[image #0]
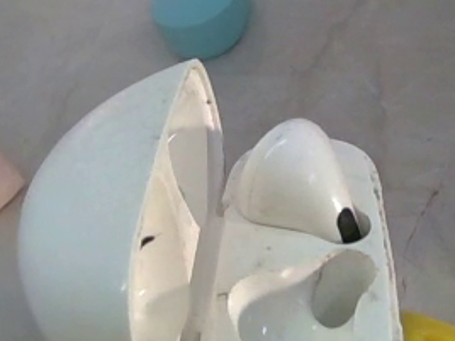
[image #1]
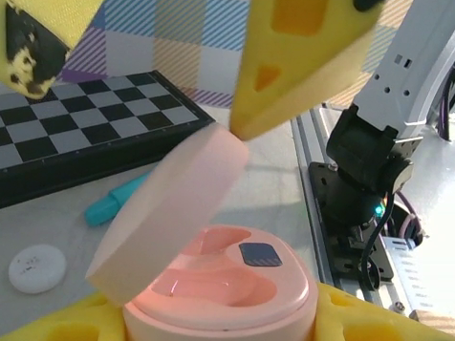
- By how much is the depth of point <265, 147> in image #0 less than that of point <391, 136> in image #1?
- 29.1 cm
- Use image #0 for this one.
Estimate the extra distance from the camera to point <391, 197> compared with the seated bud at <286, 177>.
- 15.2 cm
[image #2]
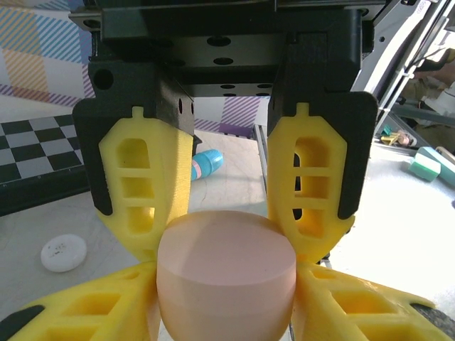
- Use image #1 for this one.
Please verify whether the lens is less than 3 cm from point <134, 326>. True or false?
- false
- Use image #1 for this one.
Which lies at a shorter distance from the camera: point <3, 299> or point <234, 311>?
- point <234, 311>
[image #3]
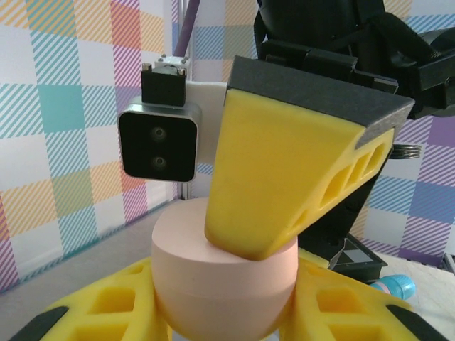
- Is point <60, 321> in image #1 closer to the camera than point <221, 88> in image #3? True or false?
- true
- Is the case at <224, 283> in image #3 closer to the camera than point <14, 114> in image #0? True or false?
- true
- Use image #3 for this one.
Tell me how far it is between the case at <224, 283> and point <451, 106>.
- 19.2 cm
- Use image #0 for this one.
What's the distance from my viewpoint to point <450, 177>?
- 22.9 cm
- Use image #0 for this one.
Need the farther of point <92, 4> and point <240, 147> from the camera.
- point <92, 4>
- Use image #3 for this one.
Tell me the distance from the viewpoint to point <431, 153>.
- 62.4 cm
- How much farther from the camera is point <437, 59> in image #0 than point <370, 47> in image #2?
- 16.9 cm
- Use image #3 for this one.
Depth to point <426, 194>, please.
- 64.5 cm
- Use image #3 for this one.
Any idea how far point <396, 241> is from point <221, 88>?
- 73.9 cm
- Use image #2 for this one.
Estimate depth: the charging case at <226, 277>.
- 6.6 cm
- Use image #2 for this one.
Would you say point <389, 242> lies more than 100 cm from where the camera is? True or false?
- false
